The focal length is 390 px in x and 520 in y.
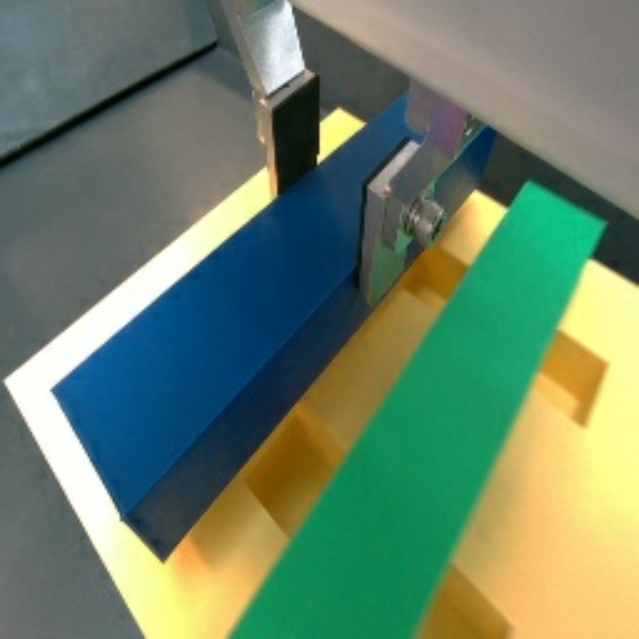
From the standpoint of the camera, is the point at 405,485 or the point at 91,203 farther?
the point at 91,203

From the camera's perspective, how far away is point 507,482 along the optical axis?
0.480ft

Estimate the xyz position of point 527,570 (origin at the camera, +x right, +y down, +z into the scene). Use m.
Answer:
(0.073, 0.064, 0.131)

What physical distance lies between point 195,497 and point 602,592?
0.13 metres

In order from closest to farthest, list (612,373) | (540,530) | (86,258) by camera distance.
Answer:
(540,530) → (612,373) → (86,258)

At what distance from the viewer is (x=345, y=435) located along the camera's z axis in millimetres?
155

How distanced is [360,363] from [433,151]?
0.271 feet

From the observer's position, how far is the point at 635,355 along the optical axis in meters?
0.17

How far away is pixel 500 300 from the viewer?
153 mm

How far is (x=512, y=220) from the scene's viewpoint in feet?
0.58

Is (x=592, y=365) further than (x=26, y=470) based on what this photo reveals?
No

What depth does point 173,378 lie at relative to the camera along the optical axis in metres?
0.11

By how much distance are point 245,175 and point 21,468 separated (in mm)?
215

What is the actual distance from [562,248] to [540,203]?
0.02 metres

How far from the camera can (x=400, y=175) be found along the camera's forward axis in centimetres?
10.4

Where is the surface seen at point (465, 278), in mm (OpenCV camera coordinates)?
(63, -13, 159)

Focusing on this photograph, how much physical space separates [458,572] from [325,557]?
0.06 m

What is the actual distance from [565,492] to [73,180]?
0.37 meters

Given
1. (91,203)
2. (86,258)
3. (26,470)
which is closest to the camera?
(26,470)

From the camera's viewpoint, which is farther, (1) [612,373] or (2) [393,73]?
(2) [393,73]

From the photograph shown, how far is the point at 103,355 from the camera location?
0.11 metres

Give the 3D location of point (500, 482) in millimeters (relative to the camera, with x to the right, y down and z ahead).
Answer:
(71, 47, 146)

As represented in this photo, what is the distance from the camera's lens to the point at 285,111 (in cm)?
12.8
